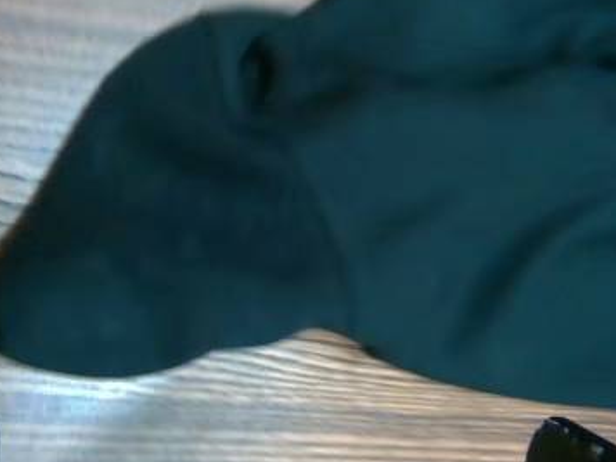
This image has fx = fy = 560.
**Question:** Could you estimate how far the spot at (341, 388) is from the camera? No need to be exact.
**Answer:** 22 centimetres, roughly.

**Question:** Quick one: depth of the spot at (379, 6)? No need to be exact.
**Answer:** Maybe 22 centimetres.

**Question:** Compared to the spot at (383, 99), how much farther from the lens is the spot at (526, 419)? No need to be exact.
**Answer:** Estimated 7 centimetres.

**Question:** does the spot at (220, 21) sit closer to the lens than the spot at (583, 262) does
**Answer:** Yes.

